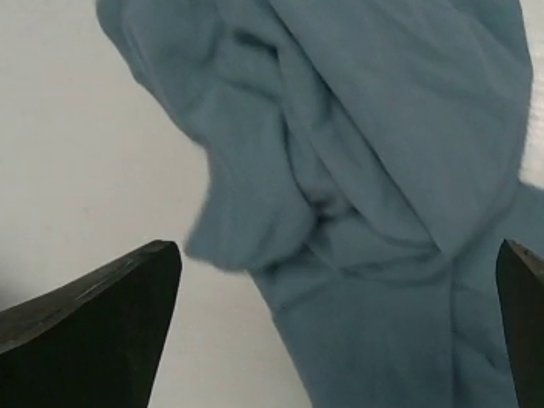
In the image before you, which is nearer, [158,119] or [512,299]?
[512,299]

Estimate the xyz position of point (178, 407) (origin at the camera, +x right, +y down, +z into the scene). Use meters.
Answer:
(-0.059, 0.132, 0.407)

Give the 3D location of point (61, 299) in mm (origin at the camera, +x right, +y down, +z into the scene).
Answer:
(-36, 16, 111)

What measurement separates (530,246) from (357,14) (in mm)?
163

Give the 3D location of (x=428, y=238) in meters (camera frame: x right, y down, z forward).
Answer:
(0.075, 0.017, 0.282)

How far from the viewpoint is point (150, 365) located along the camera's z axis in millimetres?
139

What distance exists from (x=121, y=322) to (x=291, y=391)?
0.282 m

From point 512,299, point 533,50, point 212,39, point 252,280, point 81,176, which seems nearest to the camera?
point 512,299

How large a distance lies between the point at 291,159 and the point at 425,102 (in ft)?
0.227

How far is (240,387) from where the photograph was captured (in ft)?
1.293

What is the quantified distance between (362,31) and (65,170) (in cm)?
24.7

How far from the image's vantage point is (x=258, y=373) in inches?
15.35

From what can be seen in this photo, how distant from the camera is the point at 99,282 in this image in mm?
120

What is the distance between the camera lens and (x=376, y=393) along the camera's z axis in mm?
356

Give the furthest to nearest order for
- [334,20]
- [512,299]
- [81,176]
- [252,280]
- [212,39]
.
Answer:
[81,176]
[252,280]
[212,39]
[334,20]
[512,299]

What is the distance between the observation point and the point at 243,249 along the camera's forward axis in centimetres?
31.1

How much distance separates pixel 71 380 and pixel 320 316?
0.887 ft

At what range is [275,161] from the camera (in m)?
0.290

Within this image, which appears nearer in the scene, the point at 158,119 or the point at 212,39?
the point at 212,39

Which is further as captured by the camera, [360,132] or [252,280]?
[252,280]

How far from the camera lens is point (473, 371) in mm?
338

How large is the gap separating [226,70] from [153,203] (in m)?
0.139

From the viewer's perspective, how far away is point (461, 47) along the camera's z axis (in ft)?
0.936
